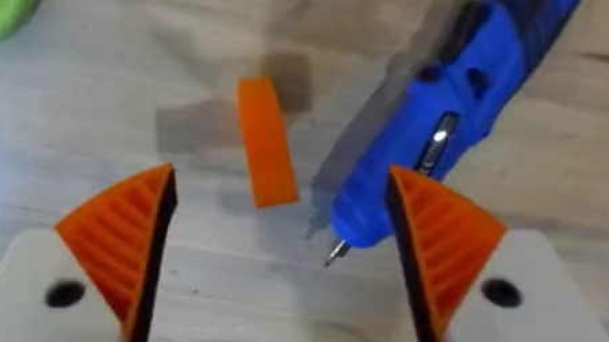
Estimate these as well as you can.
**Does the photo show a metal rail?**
no

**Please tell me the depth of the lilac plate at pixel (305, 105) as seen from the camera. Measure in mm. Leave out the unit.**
lilac plate not found

